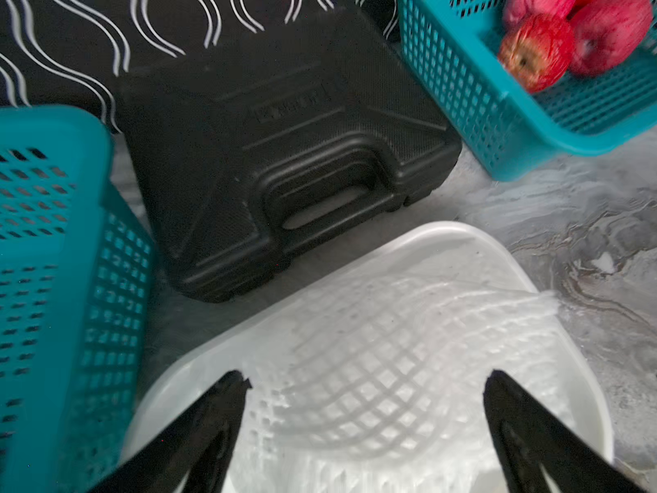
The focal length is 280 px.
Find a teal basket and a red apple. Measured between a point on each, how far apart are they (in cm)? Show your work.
Teal basket: pixel (65, 243), depth ~ 12.7 cm
Red apple: pixel (536, 48), depth ~ 27.1 cm
Difference across the image ~ 35.2 cm
Depth difference = 27.1 - 12.7 = 14.4 cm
Straight-line distance = sqrt(difference across the image**2 + depth difference**2) = sqrt(35.2**2 + 14.4**2) = 38.0 cm
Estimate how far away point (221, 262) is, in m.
0.169
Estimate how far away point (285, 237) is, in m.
0.191
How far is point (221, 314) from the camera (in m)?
0.214
